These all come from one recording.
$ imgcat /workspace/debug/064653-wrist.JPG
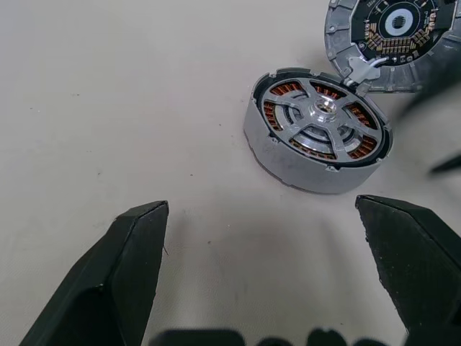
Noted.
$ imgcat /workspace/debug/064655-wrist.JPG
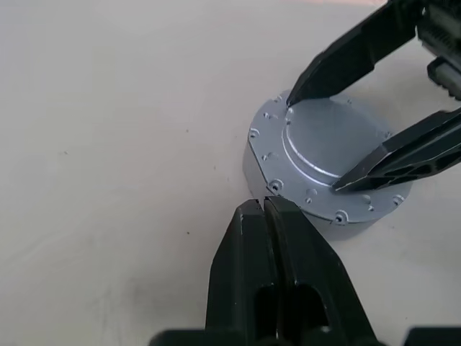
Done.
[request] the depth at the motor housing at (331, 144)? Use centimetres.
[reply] 15.0 cm
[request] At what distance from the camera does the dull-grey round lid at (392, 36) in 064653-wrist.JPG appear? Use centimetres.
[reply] 16.0 cm
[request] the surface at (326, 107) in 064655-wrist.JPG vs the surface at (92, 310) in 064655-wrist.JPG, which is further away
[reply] The surface at (326, 107) in 064655-wrist.JPG
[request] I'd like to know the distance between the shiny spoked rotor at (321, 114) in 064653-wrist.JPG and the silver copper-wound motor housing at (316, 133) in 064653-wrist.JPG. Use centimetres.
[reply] 1.3 cm
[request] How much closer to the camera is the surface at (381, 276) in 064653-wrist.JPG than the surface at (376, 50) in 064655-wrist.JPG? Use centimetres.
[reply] 5.8 cm
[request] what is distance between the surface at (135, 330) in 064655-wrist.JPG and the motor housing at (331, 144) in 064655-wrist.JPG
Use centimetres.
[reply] 12.8 cm
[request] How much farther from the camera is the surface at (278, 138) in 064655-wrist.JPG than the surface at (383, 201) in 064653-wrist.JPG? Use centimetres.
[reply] 6.5 cm
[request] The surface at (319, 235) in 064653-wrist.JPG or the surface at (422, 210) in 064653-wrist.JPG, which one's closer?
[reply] The surface at (422, 210) in 064653-wrist.JPG
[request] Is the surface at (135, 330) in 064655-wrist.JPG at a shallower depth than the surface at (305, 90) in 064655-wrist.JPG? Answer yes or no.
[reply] Yes
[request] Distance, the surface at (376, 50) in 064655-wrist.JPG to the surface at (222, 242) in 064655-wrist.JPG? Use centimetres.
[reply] 13.7 cm
